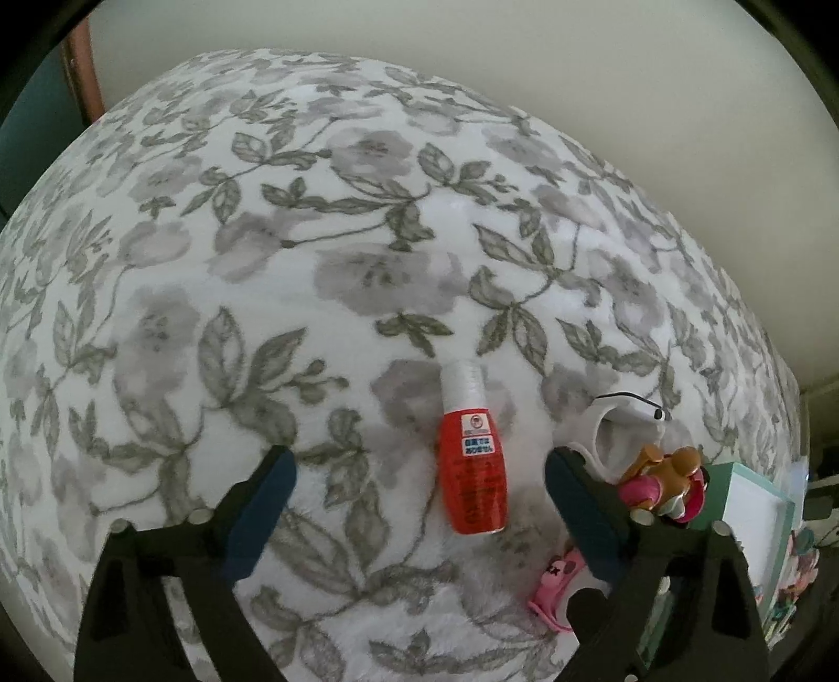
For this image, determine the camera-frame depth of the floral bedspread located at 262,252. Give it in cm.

15.3 cm.

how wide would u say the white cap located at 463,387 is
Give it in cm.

1.8 cm.

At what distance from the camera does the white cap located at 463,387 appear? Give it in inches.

5.3 in.

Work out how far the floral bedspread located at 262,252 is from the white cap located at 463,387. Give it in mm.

125 mm.

